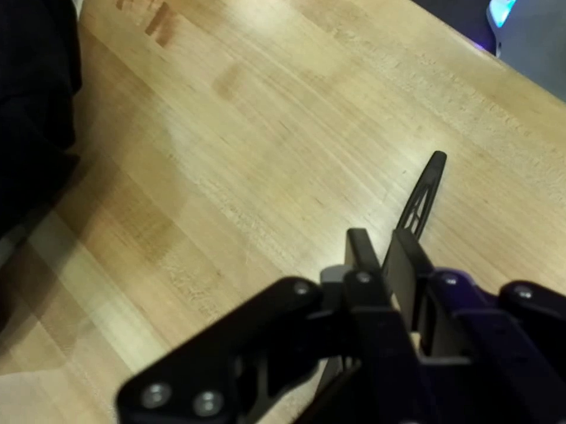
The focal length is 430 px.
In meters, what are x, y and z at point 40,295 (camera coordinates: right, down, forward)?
(-0.156, 0.054, 0.288)

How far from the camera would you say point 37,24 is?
246 mm

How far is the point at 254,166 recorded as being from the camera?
0.901ft

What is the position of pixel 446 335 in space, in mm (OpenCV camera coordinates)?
(42, 32, 109)

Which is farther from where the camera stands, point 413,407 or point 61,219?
point 61,219

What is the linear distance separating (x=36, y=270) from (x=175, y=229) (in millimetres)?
100

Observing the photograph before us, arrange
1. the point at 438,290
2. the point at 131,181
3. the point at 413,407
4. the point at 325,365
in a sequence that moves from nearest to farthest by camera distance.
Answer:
the point at 413,407
the point at 438,290
the point at 325,365
the point at 131,181

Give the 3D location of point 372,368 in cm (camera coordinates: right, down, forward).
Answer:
(1.7, 3.0, 8.2)

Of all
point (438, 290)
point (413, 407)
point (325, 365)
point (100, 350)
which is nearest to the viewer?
point (413, 407)

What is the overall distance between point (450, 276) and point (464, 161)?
0.142m

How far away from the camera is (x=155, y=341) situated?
0.868 ft

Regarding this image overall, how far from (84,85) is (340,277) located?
0.265 metres

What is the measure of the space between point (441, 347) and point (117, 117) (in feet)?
0.877

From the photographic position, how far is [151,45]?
0.313 meters

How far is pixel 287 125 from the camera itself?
0.276 meters

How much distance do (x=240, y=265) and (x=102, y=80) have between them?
0.561 ft

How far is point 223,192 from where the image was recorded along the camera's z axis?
0.903 ft

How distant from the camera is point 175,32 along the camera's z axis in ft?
1.020

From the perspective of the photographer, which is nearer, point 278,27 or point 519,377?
point 519,377

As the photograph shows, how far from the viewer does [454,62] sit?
26.1 centimetres

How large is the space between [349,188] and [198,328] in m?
0.123

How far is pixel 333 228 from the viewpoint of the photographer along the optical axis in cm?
25.5

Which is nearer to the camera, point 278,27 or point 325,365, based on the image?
point 325,365
